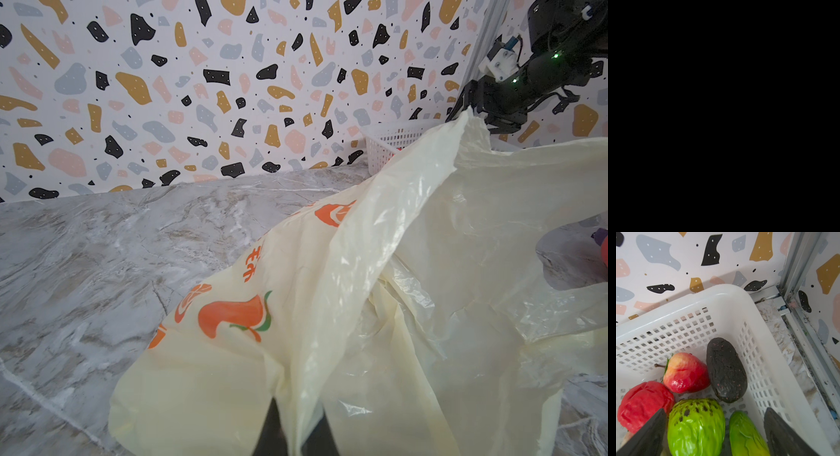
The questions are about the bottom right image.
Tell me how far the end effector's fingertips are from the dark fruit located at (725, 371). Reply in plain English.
roughly 2.9 inches
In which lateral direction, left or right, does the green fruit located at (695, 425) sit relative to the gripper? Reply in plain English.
From what I can see, left.
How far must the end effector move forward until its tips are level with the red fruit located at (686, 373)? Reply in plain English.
About 3.3 inches, forward only.
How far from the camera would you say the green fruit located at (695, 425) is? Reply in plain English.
Roughly 5.3 inches.
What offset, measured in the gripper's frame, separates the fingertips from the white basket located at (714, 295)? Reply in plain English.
0.0 inches to the left, 2.6 inches up and 3.9 inches forward.
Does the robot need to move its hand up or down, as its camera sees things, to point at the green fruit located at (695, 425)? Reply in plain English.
The gripper should go down.
